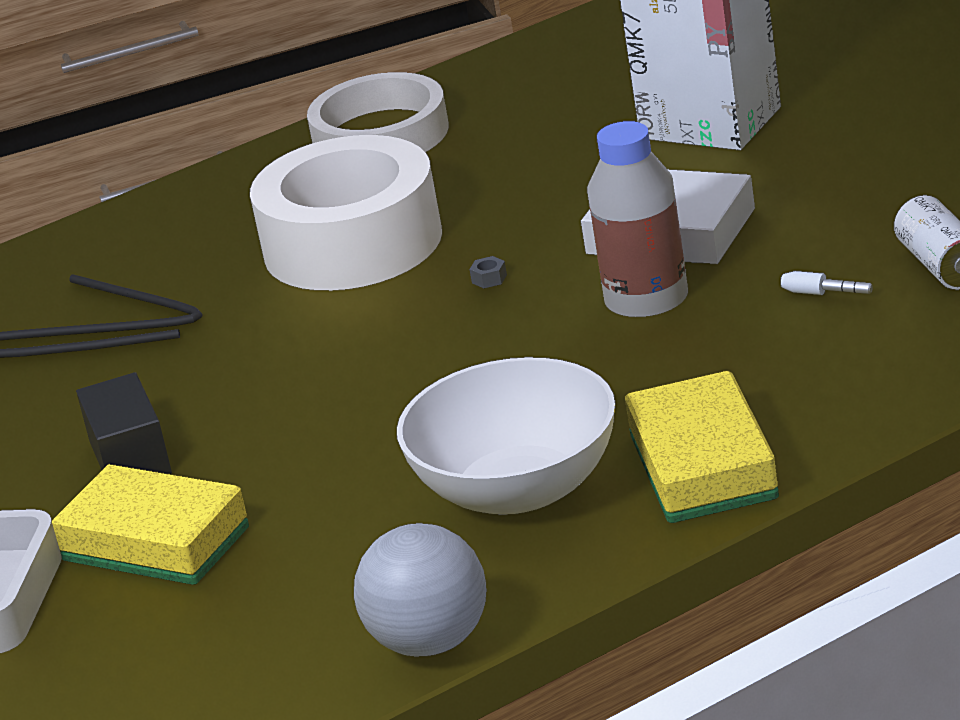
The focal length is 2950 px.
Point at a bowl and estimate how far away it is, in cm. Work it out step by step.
Position in the image: (508, 433)
Edge pixels: (397, 436), (609, 436)
Span in the image = 609 − 397 = 212 px
Physical span ≈ 11.7 cm
Depth = focal length × physical span ÷ span in the image = 2950 × 11.7 ÷ 212 = 162.8 cm
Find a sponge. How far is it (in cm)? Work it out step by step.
Position in the image: (701, 447)
Edge pixels: (641, 460), (761, 432)
Span in the image = √((761 − 641)² + (460 − 432)²) = 123 px
Physical span ≈ 6.6 cm
Depth = focal length × physical span ÷ span in the image = 2950 × 6.6 ÷ 123 = 158.3 cm
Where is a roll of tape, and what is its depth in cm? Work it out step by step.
Position in the image: (346, 212)
Edge pixels: (257, 229), (435, 196)
Span in the image = √((435 − 257)² + (229 − 196)²) = 181 px
Physical span ≈ 11.3 cm
Depth = focal length × physical span ÷ span in the image = 2950 × 11.3 ÷ 181 = 184.2 cm
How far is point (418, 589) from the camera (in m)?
1.454
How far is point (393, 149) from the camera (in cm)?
188.0
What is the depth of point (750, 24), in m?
1.894
